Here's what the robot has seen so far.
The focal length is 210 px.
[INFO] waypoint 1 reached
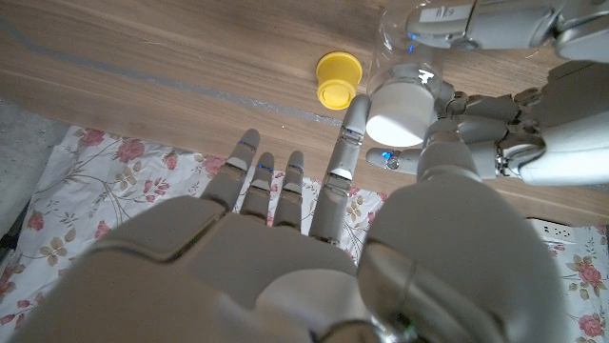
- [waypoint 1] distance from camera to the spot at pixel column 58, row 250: 44 centimetres
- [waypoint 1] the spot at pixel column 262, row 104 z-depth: 33 centimetres
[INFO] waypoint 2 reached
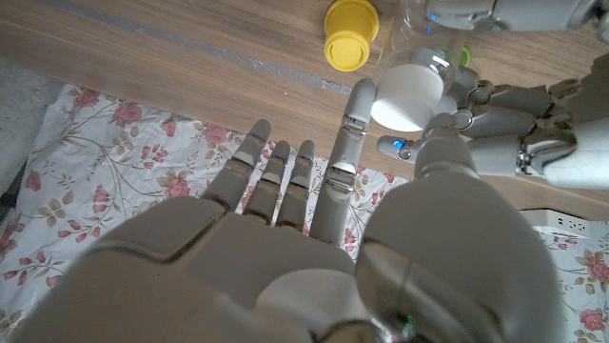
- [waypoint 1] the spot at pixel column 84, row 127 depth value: 50 centimetres
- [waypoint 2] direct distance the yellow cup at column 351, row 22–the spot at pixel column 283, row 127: 28 centimetres
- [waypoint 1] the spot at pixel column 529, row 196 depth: 50 centimetres
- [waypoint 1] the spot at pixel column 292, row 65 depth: 26 centimetres
